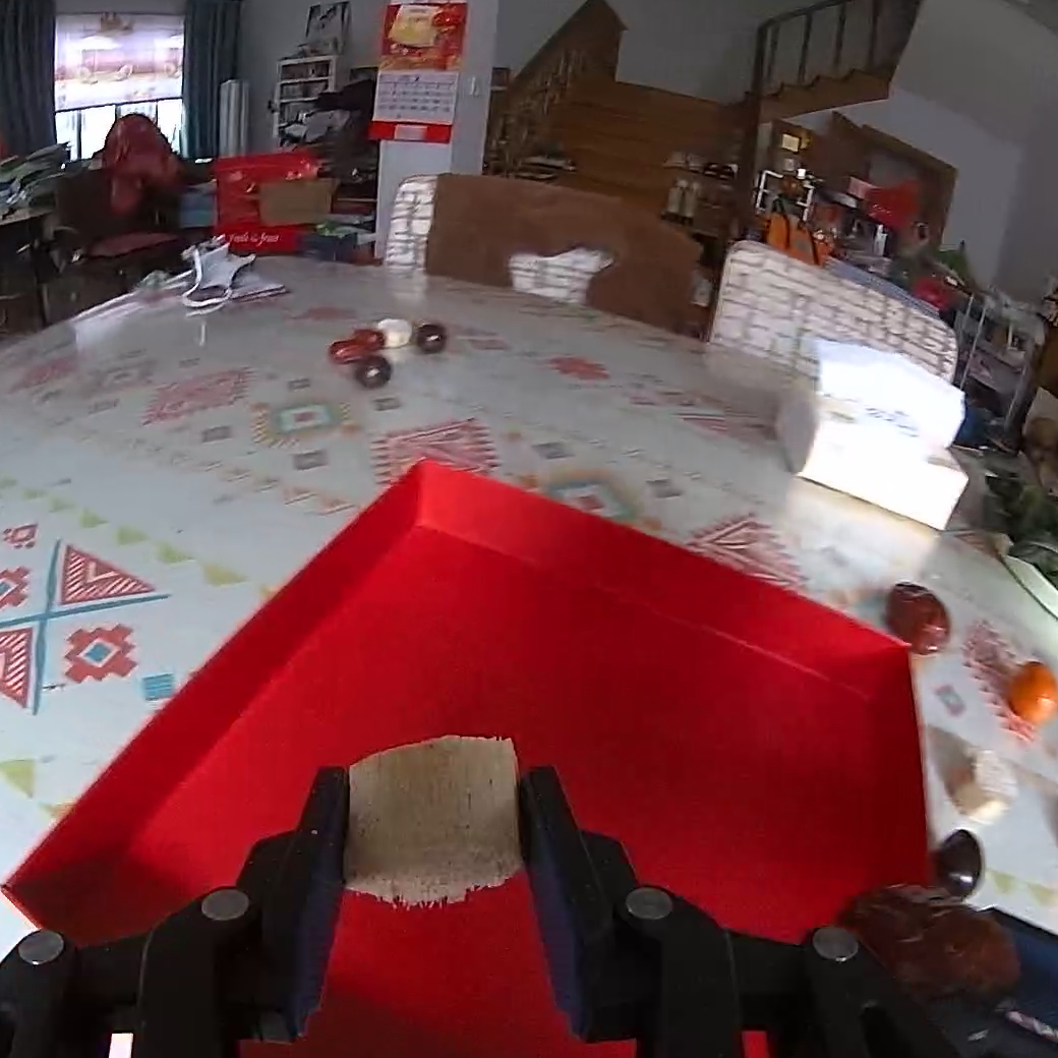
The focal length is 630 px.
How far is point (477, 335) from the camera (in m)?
0.52
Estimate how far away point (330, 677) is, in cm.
22.2
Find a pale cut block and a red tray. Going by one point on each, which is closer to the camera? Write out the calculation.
Pale cut block: at (430, 809), depth ≈ 10.3 cm
Red tray: at (719, 722), depth ≈ 22.0 cm
Comparison: 10.3 < 22.0
Answer: pale cut block
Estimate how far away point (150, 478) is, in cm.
31.7
